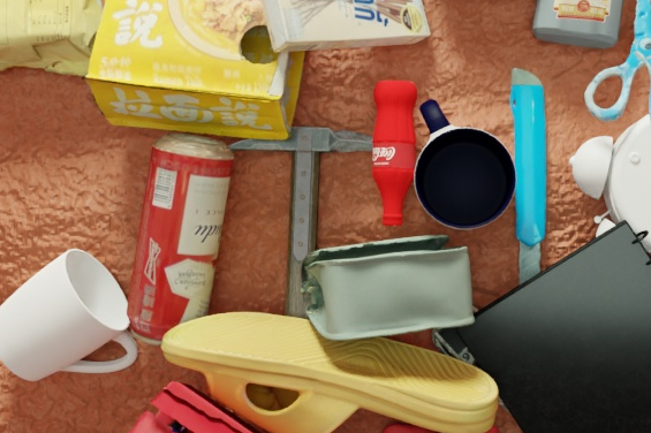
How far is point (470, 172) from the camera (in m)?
0.820
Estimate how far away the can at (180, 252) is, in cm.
87.3
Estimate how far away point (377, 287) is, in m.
0.802
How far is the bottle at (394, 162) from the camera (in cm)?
87.6
